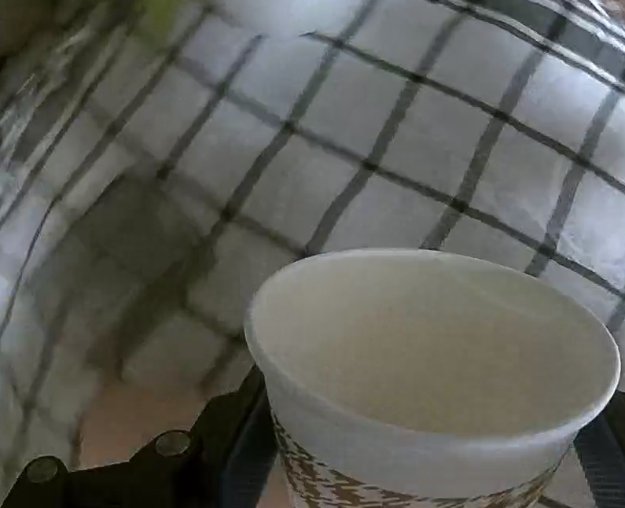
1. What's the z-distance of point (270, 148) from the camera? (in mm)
About 288 millimetres
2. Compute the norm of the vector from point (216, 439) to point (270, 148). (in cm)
About 22.3 centimetres
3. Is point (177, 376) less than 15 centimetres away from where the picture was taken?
No
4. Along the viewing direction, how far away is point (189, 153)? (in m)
About 0.300 metres
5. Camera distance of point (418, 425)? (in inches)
About 2.6 inches
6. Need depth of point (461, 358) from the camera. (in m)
About 0.079 metres
